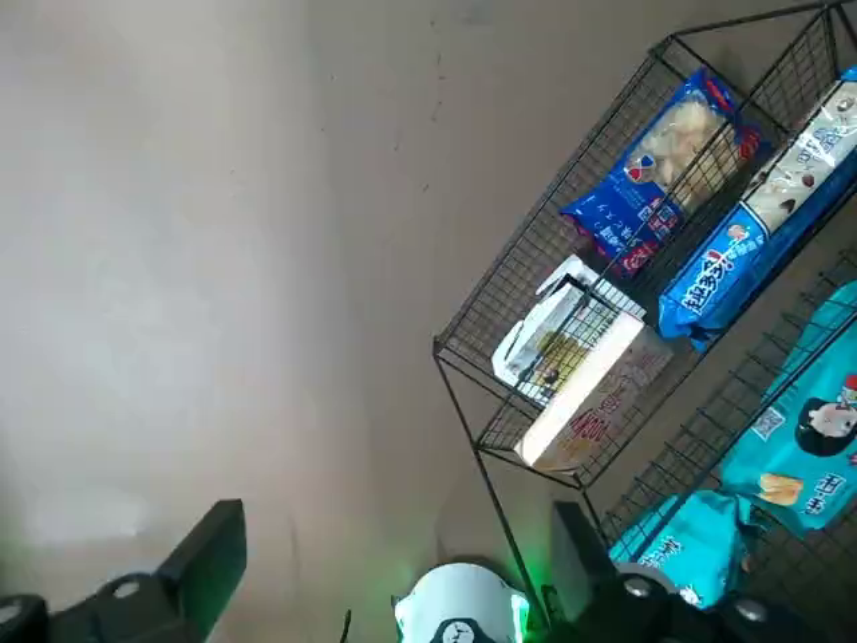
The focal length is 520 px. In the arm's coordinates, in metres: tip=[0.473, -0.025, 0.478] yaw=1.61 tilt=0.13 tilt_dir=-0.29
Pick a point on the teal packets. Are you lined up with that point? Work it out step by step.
Teal packets: pixel (802, 444)
Spot straight below the gripper: (440, 276)
Offset right in the image ≈ 0.179 m
Offset up in the image ≈ -0.024 m
Image right, in the arm's axes = (cos(yaw), sin(yaw)) = (cos(1.61), sin(1.61)) = (-0.039, 0.999)
Image up, in the arm's axes = (-sin(yaw), cos(yaw)) = (-0.999, -0.039)
Move = offset right * image right + offset up * image up = 0.179 * (-0.039, 0.999) + (-0.024) * (-0.999, -0.039) = (0.017, 0.180) m
Goal = tip + move = (0.473, -0.025) + (0.017, 0.180) = (0.490, 0.155) m
Distance to move = sqrt(0.017^2 + 0.180^2) = 0.181 m
Lined up (within 0.02 m)? 0.181 >= 0.02, so no
